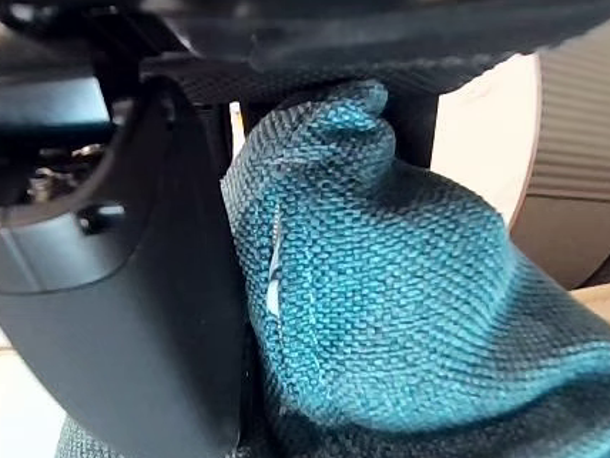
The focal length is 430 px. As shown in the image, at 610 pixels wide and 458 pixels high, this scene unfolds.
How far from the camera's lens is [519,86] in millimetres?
506

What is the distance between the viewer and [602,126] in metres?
0.533

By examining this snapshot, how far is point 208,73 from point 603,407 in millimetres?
82

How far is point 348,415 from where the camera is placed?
0.244ft

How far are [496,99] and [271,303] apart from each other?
0.547m

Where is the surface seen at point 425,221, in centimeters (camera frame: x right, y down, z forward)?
(1.9, -0.1, 6.8)

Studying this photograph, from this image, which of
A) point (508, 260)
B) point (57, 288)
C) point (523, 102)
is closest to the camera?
point (57, 288)

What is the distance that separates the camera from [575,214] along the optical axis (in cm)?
56.1

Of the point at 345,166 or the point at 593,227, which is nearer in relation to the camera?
the point at 345,166

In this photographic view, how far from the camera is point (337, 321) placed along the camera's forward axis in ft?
0.231

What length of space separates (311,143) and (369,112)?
0.011 metres

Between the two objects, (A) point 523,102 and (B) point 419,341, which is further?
(A) point 523,102

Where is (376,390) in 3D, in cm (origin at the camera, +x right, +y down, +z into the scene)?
(1.2, 2.6, 7.2)

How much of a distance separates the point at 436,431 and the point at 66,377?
5.9 cm

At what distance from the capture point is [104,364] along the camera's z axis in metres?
0.060

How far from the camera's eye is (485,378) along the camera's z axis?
0.071 meters

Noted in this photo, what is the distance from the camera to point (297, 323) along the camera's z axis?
2.80 inches

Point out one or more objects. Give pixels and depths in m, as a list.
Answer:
- fabric (418, 354): 0.070 m
